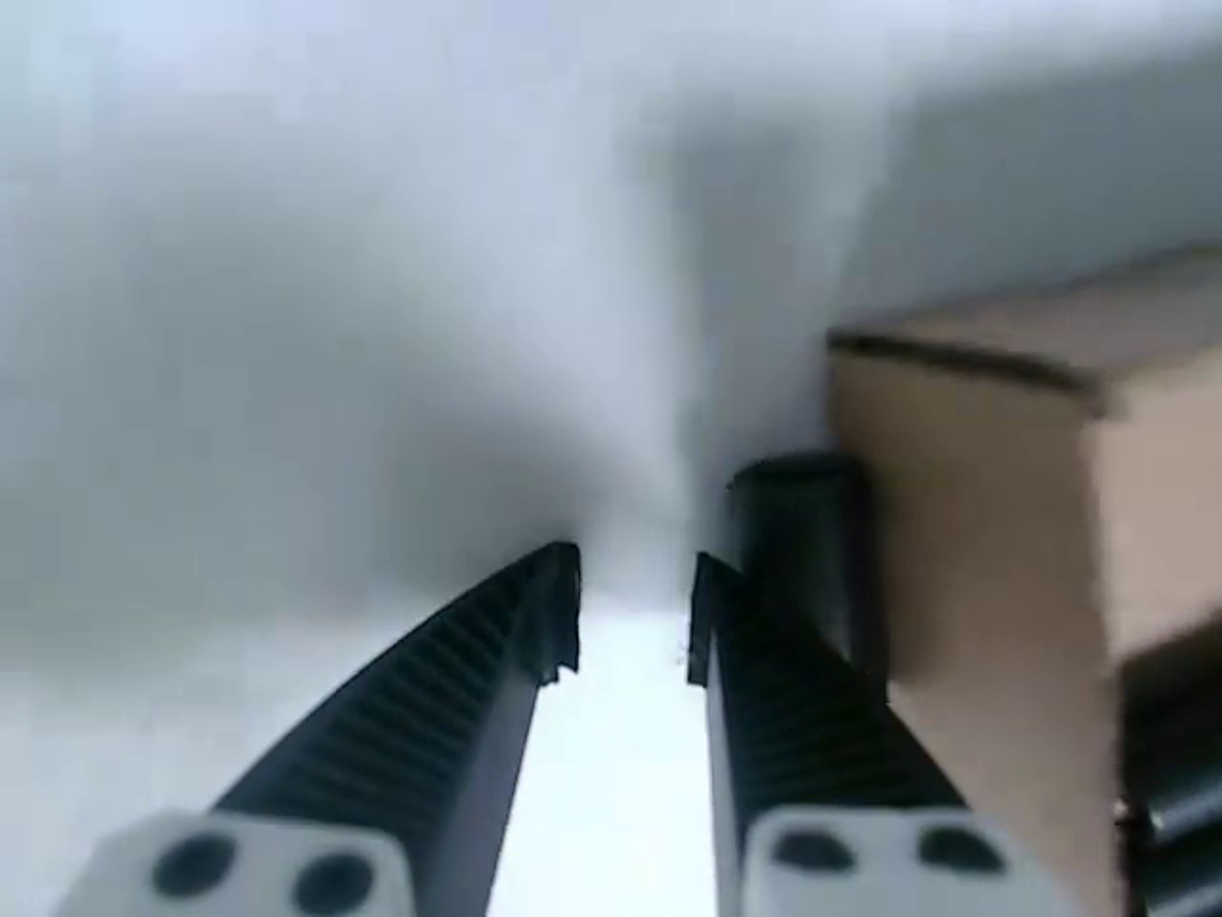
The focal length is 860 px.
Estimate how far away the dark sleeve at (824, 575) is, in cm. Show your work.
Actual size: about 1.8 cm
Opposite edges: (755, 582), (877, 570)
Size in the image = sqrt((877 - 755)^2 + (582 - 570)^2) = 123 px
Distance from the camera = focal length * actual size / size in the image = 860 * 1.8 / 123 = 12.6 cm
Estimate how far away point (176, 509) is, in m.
0.106
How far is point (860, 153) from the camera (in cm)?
11.2
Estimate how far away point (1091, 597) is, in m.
0.093
